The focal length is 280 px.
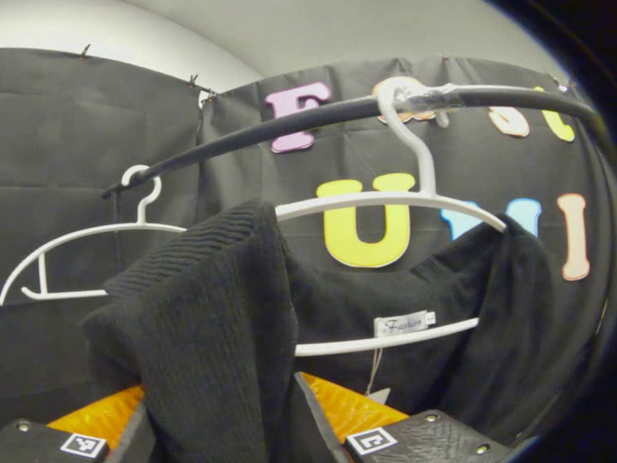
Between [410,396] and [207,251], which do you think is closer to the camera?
[207,251]

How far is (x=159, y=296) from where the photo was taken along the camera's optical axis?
88mm

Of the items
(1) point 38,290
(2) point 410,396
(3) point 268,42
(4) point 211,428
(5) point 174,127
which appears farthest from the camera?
(3) point 268,42

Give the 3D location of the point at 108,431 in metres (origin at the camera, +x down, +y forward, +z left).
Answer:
(0.083, 0.050, 0.063)

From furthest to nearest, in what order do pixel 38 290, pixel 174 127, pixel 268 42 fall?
1. pixel 268 42
2. pixel 174 127
3. pixel 38 290

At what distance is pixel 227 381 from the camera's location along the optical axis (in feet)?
0.282

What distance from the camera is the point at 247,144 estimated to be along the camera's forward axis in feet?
0.768

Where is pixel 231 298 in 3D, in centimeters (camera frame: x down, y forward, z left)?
(2.9, 9.5, 2.8)

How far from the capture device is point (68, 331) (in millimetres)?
531

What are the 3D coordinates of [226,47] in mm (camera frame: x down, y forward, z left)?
(-2127, 2062, 622)

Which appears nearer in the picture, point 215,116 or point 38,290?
point 38,290

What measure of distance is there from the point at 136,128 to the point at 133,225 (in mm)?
878

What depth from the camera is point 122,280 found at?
0.097m

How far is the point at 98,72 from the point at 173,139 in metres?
0.541

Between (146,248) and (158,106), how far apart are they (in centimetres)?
75.9

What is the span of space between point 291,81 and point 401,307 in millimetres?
1191

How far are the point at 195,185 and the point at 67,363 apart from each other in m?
0.959

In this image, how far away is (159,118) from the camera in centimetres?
98.2

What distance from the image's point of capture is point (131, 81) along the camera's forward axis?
86.8 centimetres

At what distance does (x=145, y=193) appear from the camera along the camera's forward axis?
0.875m

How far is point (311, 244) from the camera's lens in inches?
35.22

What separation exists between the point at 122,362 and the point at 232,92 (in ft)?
4.610
